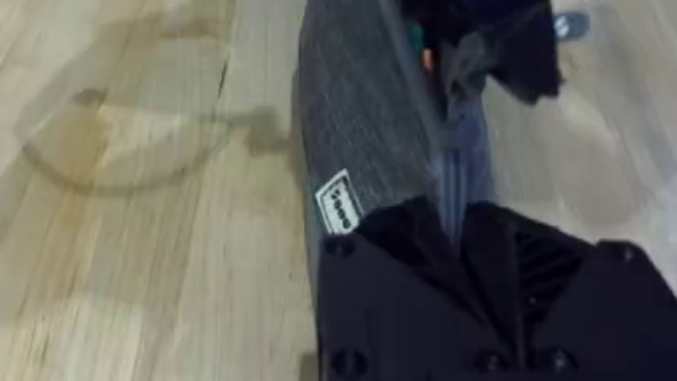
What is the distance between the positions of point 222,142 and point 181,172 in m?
0.03

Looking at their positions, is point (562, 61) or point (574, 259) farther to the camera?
point (562, 61)

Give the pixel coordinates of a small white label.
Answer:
(341, 208)

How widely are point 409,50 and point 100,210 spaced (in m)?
0.18

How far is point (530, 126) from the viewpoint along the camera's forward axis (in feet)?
1.07

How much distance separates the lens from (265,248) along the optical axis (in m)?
0.28

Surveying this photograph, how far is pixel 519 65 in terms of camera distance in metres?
0.17

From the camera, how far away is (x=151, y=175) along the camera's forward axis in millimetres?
298

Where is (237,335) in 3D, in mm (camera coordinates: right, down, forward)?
(-45, 63, 253)

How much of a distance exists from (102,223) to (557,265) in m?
0.21

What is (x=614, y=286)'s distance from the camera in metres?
0.15

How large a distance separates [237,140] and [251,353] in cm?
11.8

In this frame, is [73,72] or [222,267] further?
[73,72]

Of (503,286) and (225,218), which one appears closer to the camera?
(503,286)

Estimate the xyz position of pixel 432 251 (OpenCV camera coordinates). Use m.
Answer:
(0.026, 0.017, 0.165)

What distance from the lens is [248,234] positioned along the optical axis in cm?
28.1

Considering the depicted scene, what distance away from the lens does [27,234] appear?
0.906 ft

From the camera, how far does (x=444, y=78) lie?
0.630ft
